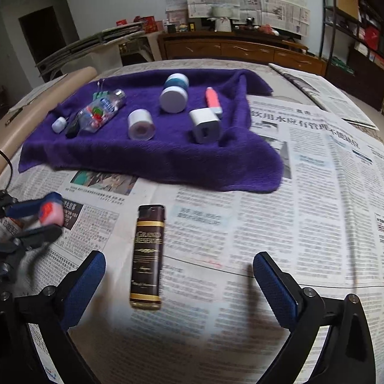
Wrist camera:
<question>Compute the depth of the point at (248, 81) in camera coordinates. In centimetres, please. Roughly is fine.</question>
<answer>24 centimetres</answer>
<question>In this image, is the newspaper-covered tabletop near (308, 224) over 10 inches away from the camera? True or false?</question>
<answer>False</answer>
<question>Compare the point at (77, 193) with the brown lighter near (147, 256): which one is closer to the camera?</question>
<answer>The brown lighter near (147, 256)</answer>
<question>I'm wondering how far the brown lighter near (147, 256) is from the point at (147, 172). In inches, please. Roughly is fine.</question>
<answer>3 inches</answer>
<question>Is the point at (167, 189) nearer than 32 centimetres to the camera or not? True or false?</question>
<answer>True</answer>
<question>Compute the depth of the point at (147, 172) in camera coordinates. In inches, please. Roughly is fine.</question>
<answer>6 inches</answer>
